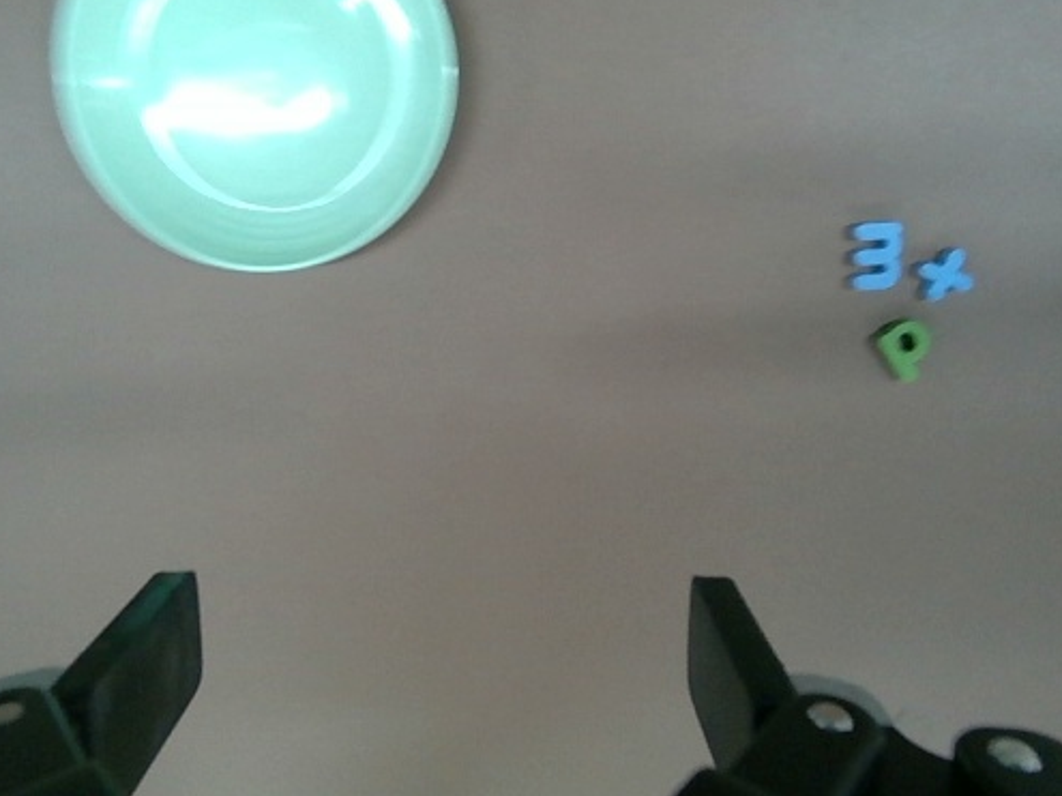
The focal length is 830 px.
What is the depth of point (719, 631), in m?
0.128
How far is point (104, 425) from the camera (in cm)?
48.0
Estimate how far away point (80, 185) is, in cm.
45.3
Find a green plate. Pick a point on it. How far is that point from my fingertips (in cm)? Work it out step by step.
Where the fingertips would meet: at (443, 621), depth ~ 16.4 cm
Green plate: at (254, 46), depth ~ 43.3 cm
Ahead = object depth - fingertip depth = 43.3 - 16.4 = 26.9 cm
Right of the fingertips ~ -11.6 cm
Down from the fingertips ~ -19.9 cm
Total distance = sqrt(ahead**2 + right**2 + down**2) = sqrt(26.9**2 + (-11.6)**2 + (-19.9)**2) = 35.4 cm
